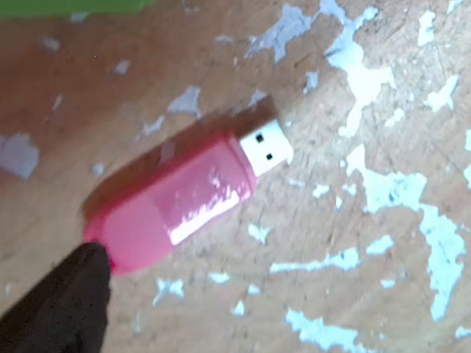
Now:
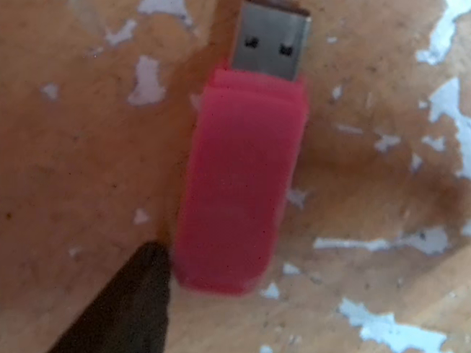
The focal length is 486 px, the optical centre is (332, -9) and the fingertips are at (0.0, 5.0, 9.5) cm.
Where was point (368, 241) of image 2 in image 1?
[307, 263]
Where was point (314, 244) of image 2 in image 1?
[270, 269]
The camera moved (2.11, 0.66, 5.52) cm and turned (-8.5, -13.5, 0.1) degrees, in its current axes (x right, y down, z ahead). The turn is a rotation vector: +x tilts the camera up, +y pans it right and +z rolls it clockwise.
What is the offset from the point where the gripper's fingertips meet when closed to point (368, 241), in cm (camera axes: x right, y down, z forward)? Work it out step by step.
Same point in image 1: (307, 263)
Lens distortion: small, but non-square pixels can throw off triangulation
Depth by eye ≈ 10.0 cm
Right of the camera ≈ 0.7 cm
Down from the camera ≈ 4.8 cm
Offset = (right, down, depth) - fingertips = (0.7, 4.8, 10.0) - (0.0, 5.0, 9.5) = (0.7, -0.2, 0.5) cm
If I closed now, would that point be between the fingertips? maybe
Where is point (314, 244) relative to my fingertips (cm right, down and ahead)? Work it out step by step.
Same point in image 1: (270, 269)
Lens distortion: small
With the camera's turn undone = (270, 269) rotated by (8.5, 13.5, -0.1) degrees = (386, 180)
Parallax in x = 386 - 314 = 72 px
Pixels from centre = 386 - 332 = 54 px
Depth = (focal length × move right - pixels from centre × move ahead) / parallax = (486 × 2.11 - 54 × 5.52) / 72 = (1025.46 - 298.08) / 72 = 727.38 / 72 = 10.1 cm
Right of the camera ≈ -0.4 cm
Down from the camera ≈ 5.0 cm
Offset = (right, down, depth) - fingertips = (-0.4, 5.0, 10.1) - (0.0, 5.0, 9.5) = (-0.4, 0.0, 0.6) cm
If I closed now, would that point be between the fingertips? maybe
